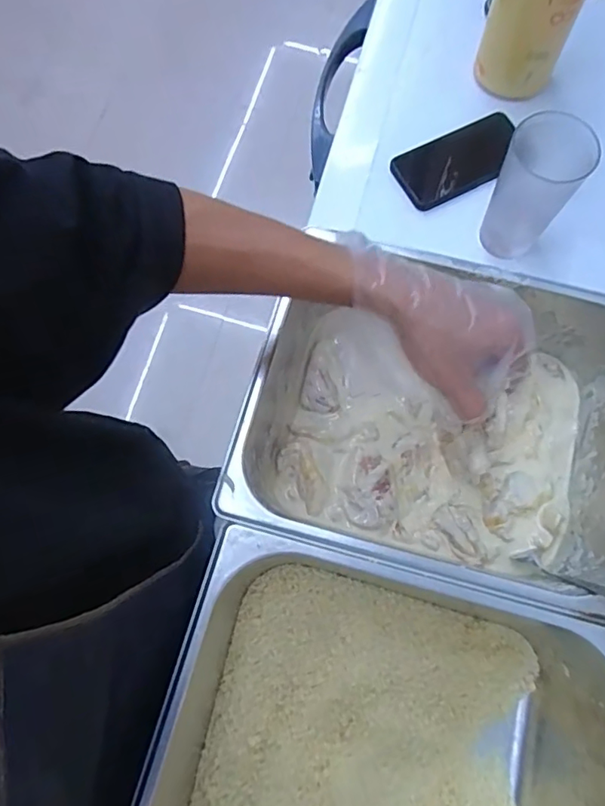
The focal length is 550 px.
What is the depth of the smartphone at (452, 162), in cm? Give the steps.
Edge pixels: (397, 183), (514, 128)
Actual size across the line of sight: about 15.6 cm
Apparent size = sqrt((514 - 397)^2 + (183 - 128)^2) = 129 px
Distance from the camera = focal length * actual size / apparent size = 550 * 15.6 / 129 = 66.5 cm
